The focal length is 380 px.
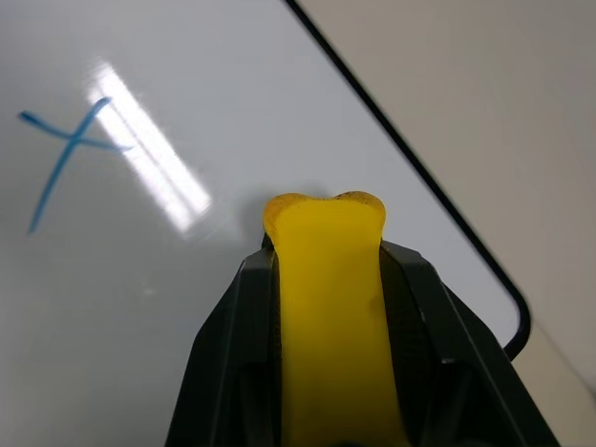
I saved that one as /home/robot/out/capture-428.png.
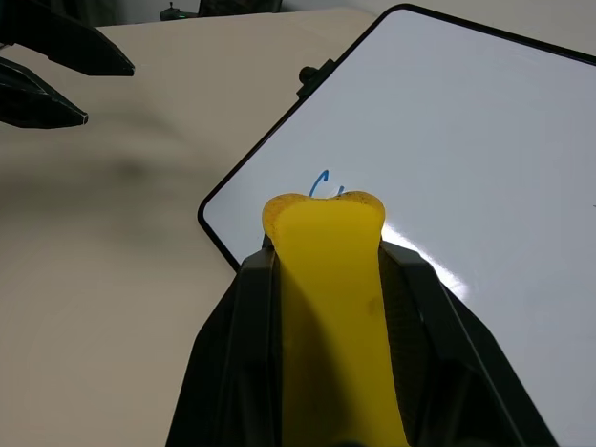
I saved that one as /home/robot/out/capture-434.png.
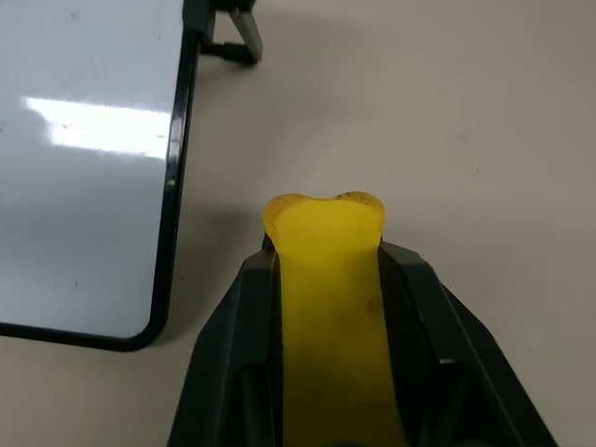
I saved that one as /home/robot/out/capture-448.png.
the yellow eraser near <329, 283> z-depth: 89 millimeters
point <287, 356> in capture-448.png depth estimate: 81 millimeters
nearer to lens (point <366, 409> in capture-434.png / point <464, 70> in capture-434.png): Point <366, 409> in capture-434.png
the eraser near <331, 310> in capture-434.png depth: 89 millimeters
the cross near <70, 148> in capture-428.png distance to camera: 116 millimeters
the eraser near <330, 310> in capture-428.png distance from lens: 85 millimeters
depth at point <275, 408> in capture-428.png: 64 millimeters
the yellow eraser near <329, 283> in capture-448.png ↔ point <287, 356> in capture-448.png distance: 19 millimeters
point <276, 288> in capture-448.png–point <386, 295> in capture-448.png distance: 25 millimeters
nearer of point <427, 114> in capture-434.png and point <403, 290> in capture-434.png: Point <403, 290> in capture-434.png
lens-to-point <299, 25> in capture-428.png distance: 137 millimeters
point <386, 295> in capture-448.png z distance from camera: 86 millimeters
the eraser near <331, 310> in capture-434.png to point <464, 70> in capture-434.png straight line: 182 millimeters
